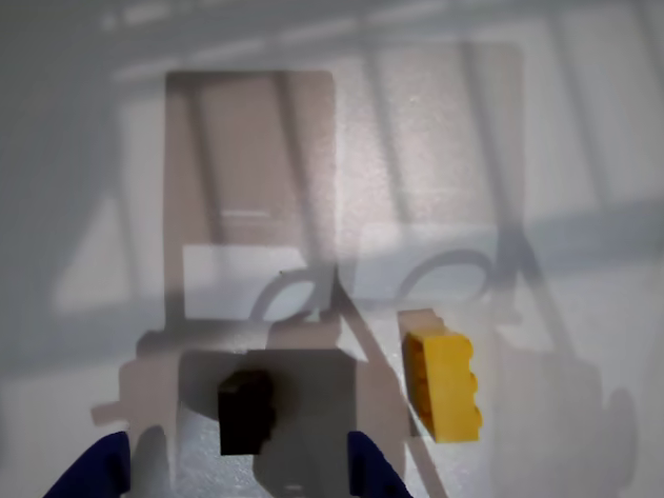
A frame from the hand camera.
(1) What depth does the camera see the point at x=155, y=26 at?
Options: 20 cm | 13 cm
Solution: 13 cm
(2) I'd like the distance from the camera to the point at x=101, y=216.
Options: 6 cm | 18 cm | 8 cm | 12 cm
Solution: 12 cm
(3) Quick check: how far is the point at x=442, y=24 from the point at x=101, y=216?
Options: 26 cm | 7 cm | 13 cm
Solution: 13 cm
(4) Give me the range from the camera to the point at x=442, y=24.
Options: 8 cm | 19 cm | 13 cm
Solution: 13 cm
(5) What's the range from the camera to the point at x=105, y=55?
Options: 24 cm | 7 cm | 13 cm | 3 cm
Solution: 13 cm
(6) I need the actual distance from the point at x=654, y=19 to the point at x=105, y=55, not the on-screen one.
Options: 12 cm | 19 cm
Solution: 19 cm
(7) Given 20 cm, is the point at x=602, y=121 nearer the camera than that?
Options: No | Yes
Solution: Yes
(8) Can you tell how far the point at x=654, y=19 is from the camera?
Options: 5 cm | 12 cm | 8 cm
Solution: 12 cm
